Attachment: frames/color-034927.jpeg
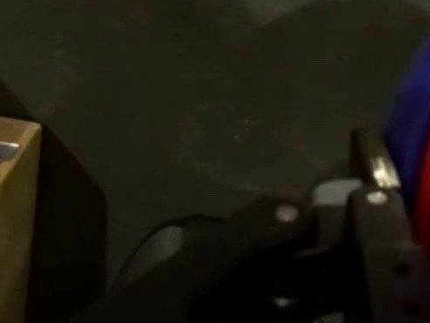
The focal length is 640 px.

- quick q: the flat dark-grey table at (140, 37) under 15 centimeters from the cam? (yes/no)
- no
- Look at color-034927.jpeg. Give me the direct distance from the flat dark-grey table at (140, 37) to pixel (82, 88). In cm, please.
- 4.1 centimeters
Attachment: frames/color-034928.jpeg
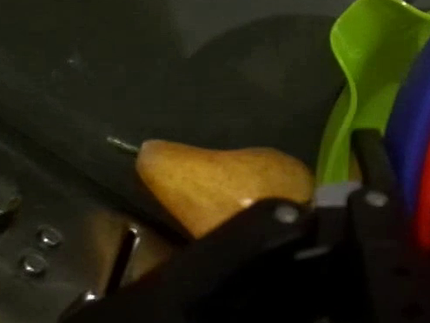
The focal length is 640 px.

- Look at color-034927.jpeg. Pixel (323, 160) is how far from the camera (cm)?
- 34.4 centimeters
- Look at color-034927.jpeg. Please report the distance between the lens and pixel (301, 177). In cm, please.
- 34.9 centimeters
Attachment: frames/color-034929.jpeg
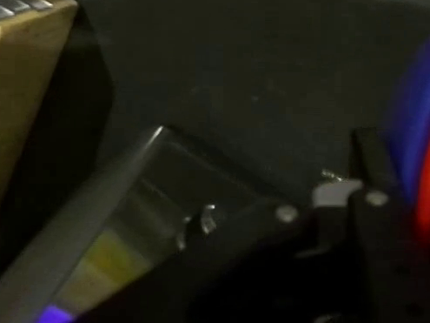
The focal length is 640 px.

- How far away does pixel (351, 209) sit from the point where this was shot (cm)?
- 12.4 centimeters
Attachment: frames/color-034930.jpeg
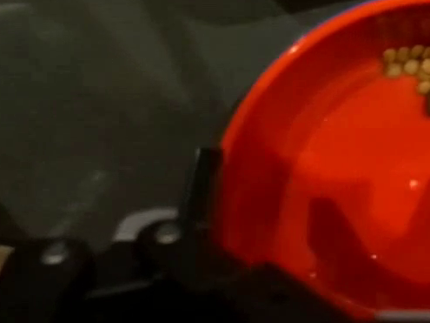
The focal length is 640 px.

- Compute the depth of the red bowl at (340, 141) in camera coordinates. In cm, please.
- 23.0 centimeters
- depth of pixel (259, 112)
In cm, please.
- 19.8 centimeters
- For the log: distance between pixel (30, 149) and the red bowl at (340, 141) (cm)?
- 12.0 centimeters
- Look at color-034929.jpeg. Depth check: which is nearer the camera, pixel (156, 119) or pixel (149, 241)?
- pixel (149, 241)
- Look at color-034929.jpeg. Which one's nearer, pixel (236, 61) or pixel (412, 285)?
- pixel (412, 285)
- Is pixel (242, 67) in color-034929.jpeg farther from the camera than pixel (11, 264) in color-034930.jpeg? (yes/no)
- yes
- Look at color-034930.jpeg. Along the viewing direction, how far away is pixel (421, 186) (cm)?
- 23.0 centimeters
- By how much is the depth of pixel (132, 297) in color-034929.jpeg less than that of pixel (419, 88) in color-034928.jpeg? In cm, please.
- 3.9 centimeters
